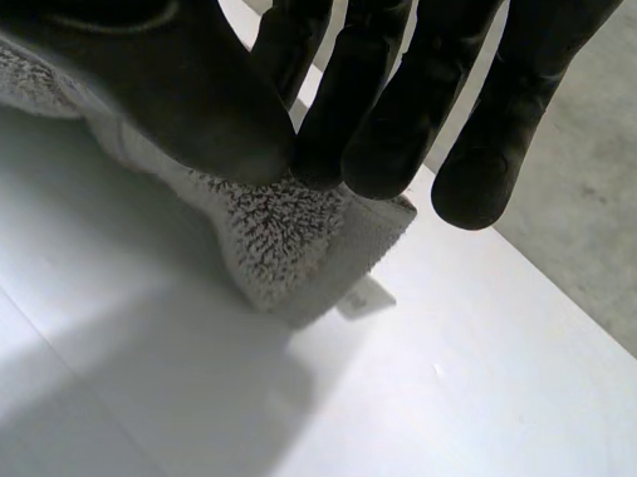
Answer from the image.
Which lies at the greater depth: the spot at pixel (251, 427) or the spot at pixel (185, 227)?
the spot at pixel (185, 227)
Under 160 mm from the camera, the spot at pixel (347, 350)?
no
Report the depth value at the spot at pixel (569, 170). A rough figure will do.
approx. 582 mm
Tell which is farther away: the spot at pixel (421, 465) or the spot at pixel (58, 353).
the spot at pixel (421, 465)
